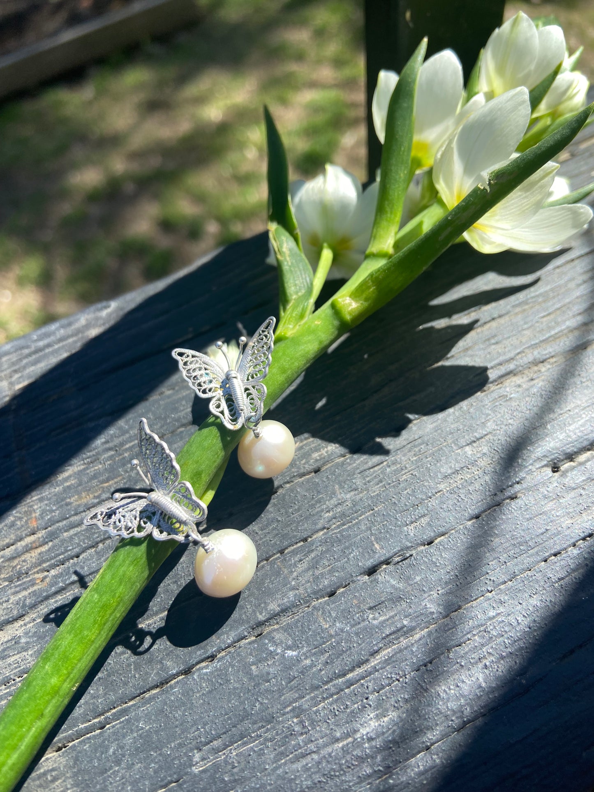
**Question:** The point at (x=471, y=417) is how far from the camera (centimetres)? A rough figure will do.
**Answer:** approx. 19cm

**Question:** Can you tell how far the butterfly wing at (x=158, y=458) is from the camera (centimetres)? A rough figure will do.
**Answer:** approx. 16cm

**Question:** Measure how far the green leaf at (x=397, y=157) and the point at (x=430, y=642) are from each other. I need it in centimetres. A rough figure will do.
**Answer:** approx. 10cm

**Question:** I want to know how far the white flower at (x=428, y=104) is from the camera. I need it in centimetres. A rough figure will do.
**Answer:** approx. 19cm

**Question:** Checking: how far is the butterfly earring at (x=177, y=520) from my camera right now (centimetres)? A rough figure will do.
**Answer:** approx. 15cm

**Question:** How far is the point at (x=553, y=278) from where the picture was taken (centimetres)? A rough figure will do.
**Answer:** approx. 21cm

